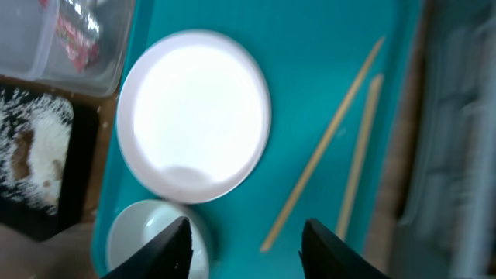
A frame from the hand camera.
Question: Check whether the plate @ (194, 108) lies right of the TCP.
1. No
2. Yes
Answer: 1. No

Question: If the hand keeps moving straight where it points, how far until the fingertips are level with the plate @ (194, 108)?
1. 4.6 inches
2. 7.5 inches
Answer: 2. 7.5 inches

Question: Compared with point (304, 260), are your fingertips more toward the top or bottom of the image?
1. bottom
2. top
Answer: 2. top

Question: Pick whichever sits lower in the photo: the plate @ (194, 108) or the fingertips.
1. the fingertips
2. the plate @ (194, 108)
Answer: 1. the fingertips

